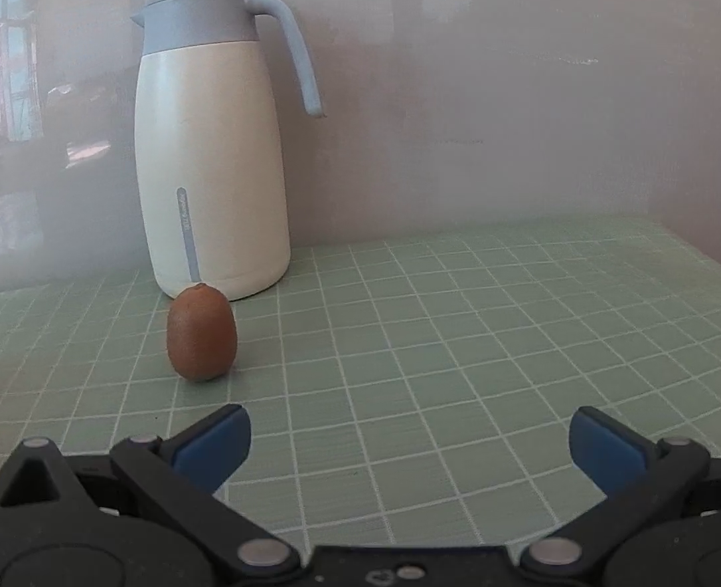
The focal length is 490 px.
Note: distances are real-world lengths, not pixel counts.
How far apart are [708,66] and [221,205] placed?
2.100ft

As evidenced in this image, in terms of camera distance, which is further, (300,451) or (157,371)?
(157,371)

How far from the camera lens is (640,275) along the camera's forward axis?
16.24 inches

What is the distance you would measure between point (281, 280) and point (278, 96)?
7.09 inches

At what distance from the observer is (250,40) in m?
0.347

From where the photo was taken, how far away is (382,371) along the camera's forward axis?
1.020 feet

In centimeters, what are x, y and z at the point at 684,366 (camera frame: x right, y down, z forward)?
(22.1, 5.1, 28.4)

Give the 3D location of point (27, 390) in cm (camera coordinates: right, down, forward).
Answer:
(-24.7, 7.0, 29.8)

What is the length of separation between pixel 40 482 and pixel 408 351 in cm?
27.3

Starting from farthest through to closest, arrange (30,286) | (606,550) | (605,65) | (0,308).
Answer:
(605,65) > (30,286) > (0,308) > (606,550)

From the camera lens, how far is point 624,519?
0.190 feet

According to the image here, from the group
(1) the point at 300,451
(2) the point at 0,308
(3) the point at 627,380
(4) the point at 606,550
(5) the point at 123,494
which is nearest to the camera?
(4) the point at 606,550

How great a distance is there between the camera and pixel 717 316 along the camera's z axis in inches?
13.33

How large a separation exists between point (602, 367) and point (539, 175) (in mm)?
304

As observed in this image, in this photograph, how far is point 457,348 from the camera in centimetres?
32.9

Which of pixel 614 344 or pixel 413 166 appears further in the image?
pixel 413 166

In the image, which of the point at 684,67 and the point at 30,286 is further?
the point at 684,67

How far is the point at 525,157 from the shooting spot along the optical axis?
521 millimetres

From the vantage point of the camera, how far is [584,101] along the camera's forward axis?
0.503 metres

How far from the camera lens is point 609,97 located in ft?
1.652

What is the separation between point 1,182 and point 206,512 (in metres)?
0.553

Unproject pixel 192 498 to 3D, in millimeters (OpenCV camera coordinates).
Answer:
(-27, 31, 69)

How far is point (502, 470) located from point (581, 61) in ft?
1.554
